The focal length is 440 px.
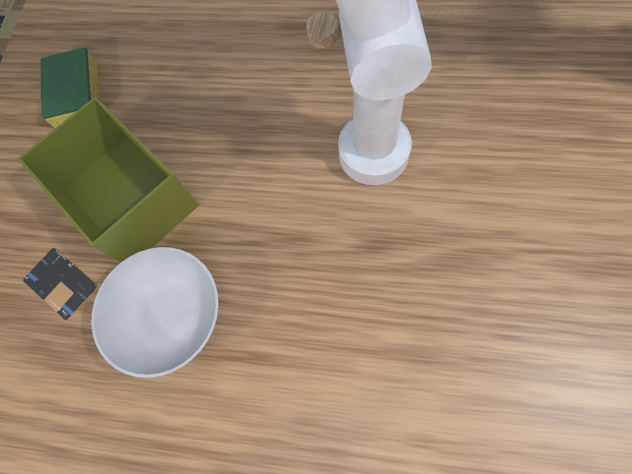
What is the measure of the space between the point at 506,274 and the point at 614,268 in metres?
0.118

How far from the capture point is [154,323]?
1.674 feet

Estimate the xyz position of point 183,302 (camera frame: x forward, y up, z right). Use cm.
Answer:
(51.5, -7.8, -15.8)

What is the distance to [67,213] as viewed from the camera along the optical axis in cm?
47.6

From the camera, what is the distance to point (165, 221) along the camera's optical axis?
0.528 m

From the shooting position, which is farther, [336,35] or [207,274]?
[336,35]

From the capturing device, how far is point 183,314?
51.1 cm

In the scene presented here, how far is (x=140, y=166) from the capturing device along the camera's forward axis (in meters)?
0.584

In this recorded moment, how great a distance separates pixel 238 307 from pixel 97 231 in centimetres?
19.9

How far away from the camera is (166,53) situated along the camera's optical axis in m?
0.649

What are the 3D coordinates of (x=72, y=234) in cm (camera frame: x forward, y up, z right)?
(56.1, 0.3, -31.5)

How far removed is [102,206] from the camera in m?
0.568

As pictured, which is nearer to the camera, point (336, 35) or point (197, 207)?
point (197, 207)

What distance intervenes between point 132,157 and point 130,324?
0.227 m

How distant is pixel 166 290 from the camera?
0.522 meters

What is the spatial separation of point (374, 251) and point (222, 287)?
0.614ft

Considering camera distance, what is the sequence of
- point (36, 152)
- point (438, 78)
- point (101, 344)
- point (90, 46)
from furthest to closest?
point (90, 46) > point (438, 78) > point (36, 152) > point (101, 344)
